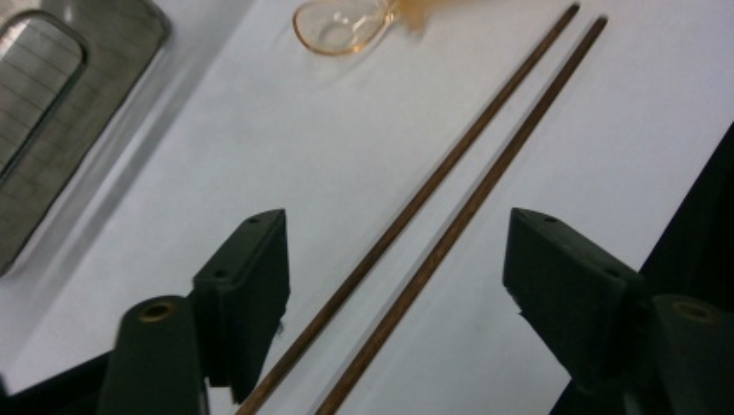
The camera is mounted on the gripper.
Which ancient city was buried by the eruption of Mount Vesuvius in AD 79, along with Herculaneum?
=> Pompeii was buried by the eruption.
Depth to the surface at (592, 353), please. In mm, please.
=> 69
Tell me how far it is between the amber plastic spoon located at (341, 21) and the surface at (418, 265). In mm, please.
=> 121
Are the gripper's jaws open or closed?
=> The gripper's jaws are open, with a wide gap between them.
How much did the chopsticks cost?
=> The photo can't show what the chopsticks cost, so I can't tell.
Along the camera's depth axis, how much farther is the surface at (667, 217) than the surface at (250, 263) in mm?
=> 96
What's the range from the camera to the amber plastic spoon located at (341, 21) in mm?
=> 180
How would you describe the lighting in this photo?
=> Rather dim and uneven
